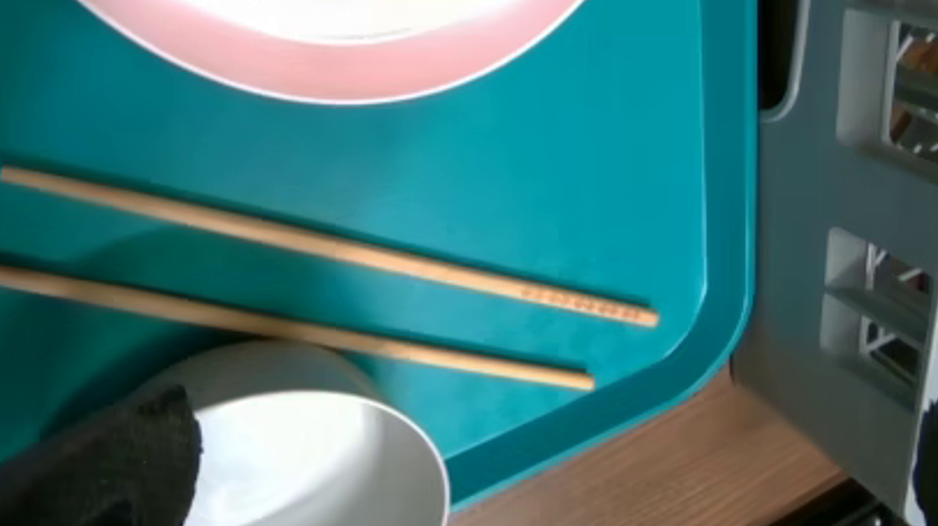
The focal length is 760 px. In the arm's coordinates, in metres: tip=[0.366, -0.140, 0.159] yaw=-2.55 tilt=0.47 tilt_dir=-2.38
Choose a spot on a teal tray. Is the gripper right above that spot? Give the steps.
Teal tray: pixel (561, 174)
Spot straight below the gripper: (333, 108)
Error right in the image ≈ 0.084 m
Error up in the image ≈ -0.046 m
Image right, in the arm's axes = (cos(yaw), sin(yaw)) = (cos(-2.55), sin(-2.55)) = (-0.830, -0.558)
Image up, in the arm's axes = (-sin(yaw), cos(yaw)) = (0.558, -0.830)
Move = error right × image right + error up × image up = 0.084 × (-0.830, -0.558) + (-0.046) × (0.558, -0.830) = (-0.095, -0.009) m
New position = tip + move = (0.366, -0.140) + (-0.095, -0.009) = (0.271, -0.149) m
Distance to move = √((-0.095)² + (-0.009)²) = 0.095 m
Lined up (within 0.02 m)? 0.095 ≥ 0.02, so no
